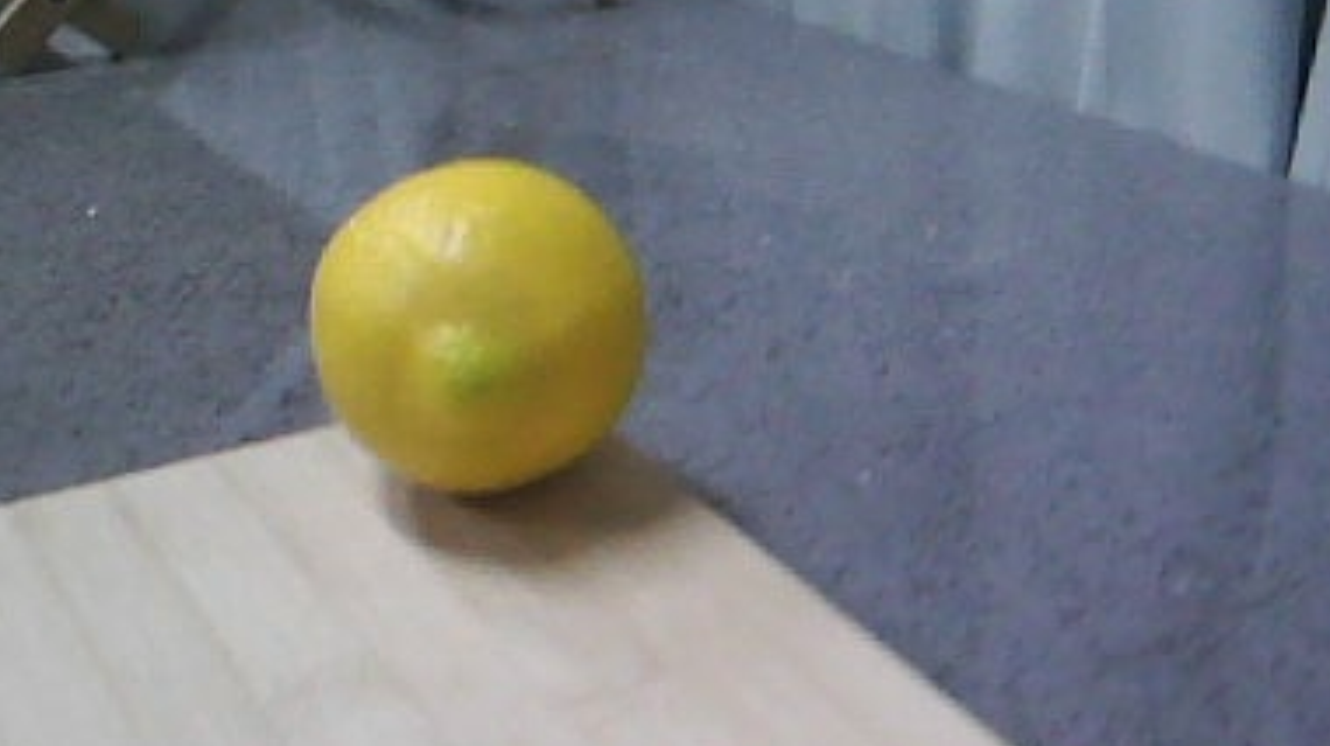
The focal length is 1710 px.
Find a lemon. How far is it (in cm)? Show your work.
Pixel: (474, 313)
Opposite edges: (323, 377), (638, 272)
Size in the image = √((638 − 323)² + (377 − 272)²) = 332 px
True size ≈ 6.2 cm
Distance from the camera = focal length × true size / size in the image = 1710 × 6.2 / 332 = 31.9 cm
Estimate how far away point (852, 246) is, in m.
0.550
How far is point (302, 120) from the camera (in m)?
0.669
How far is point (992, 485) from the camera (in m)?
0.405
